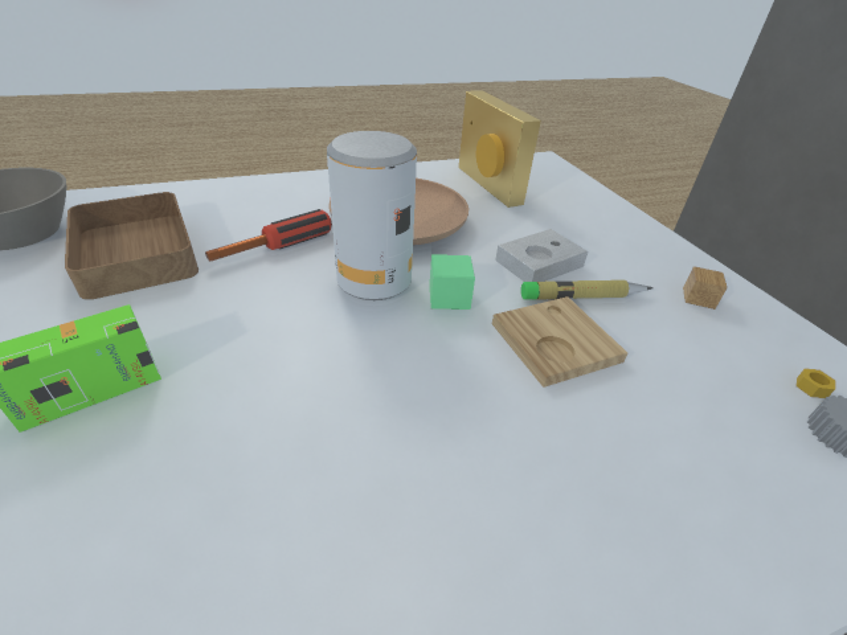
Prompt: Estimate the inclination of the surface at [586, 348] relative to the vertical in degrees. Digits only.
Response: 90

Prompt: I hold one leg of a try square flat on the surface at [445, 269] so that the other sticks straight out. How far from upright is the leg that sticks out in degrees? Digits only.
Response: 1

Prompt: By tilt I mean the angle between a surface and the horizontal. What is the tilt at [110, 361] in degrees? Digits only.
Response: 90

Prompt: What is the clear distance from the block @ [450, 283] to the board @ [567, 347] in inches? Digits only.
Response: 0.9

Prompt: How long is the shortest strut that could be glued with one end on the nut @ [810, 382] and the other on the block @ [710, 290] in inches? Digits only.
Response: 3.3

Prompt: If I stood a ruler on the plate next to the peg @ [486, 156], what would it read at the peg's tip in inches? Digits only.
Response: 0.4

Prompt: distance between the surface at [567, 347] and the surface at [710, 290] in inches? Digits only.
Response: 6.0

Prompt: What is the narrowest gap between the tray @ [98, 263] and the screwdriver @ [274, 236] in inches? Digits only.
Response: 0.3

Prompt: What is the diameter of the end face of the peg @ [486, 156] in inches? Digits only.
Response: 1.9

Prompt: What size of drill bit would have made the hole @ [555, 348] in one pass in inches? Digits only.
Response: 1.1

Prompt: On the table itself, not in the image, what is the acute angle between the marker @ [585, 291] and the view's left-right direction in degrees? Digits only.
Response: 6

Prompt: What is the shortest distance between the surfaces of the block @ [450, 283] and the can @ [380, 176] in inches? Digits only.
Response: 0.6

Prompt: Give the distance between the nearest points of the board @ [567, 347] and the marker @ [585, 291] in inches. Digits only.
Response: 0.2

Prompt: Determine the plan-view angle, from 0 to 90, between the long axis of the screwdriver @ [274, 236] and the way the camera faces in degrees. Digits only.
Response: 48

